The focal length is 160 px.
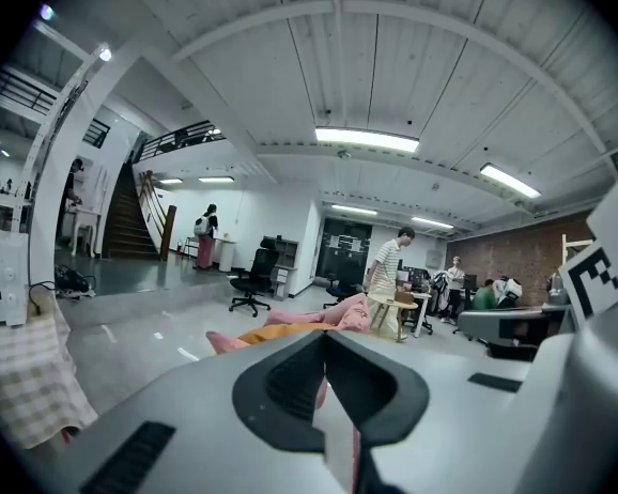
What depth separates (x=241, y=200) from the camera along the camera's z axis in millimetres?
4045

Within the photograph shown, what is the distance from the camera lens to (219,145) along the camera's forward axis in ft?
9.46

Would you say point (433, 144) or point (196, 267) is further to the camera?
point (196, 267)

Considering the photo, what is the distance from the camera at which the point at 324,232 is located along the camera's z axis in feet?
16.84

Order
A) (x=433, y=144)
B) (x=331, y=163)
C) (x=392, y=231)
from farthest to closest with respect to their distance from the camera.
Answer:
(x=392, y=231)
(x=331, y=163)
(x=433, y=144)

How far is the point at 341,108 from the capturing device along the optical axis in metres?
1.61

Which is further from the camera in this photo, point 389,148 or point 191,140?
point 191,140

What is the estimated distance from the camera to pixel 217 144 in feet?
9.48

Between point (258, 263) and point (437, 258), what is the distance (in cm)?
554.1

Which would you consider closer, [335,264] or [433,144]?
[433,144]

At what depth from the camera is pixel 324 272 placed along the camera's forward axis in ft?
16.54

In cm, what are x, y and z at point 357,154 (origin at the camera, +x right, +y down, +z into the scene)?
(74.4, -146.0, 228.2)

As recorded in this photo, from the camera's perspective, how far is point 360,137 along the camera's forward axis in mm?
1550

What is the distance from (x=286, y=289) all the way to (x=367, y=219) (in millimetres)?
3202

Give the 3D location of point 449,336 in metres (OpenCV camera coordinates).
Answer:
(2.646, 1.688, 2.178)

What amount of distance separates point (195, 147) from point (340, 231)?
4.59 meters

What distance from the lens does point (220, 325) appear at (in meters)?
1.72

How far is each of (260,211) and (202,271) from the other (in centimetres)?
191.2

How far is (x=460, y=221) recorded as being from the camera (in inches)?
139.14

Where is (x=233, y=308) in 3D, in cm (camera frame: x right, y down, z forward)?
(-116.9, 93.6, 228.6)

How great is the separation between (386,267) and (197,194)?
5.43 m

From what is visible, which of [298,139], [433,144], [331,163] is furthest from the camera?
[331,163]

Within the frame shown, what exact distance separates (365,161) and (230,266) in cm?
352.3
